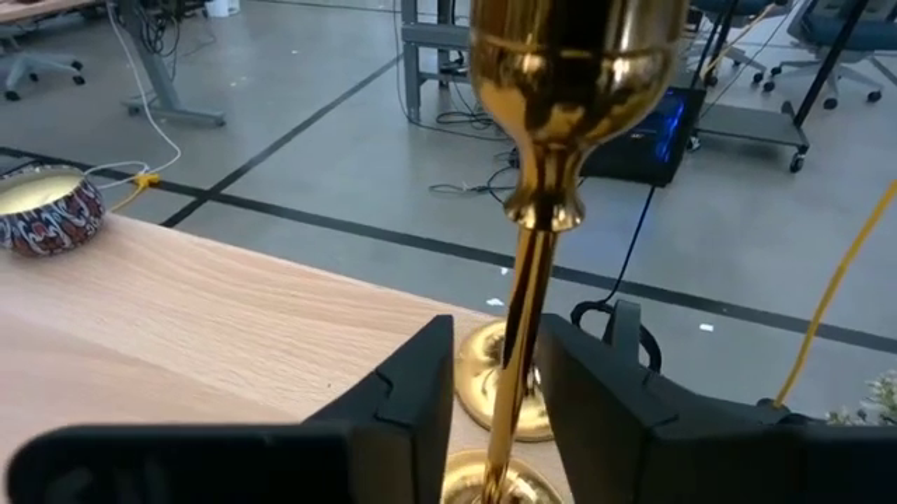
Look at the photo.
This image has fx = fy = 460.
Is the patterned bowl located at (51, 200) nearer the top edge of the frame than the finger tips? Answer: yes
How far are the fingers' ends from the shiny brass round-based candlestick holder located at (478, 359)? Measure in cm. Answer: 11.3 centimetres
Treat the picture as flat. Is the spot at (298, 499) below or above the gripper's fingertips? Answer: below
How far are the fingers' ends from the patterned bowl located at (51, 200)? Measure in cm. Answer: 29.7 centimetres
